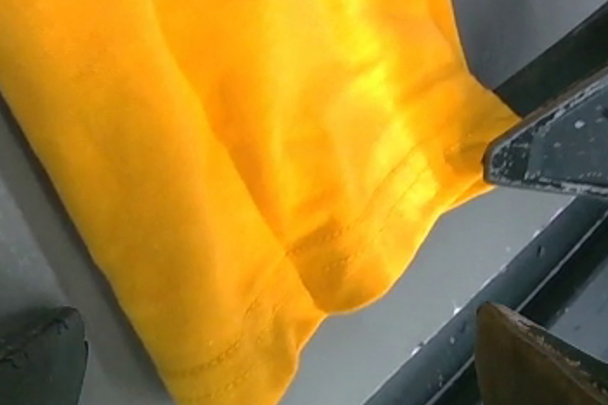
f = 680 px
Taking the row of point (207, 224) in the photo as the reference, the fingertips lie below it.
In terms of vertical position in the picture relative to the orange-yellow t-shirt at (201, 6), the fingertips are further down.
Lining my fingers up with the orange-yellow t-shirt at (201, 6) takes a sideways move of 0.7 inches to the left.
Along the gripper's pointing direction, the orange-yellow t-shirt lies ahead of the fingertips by 2.1 inches.
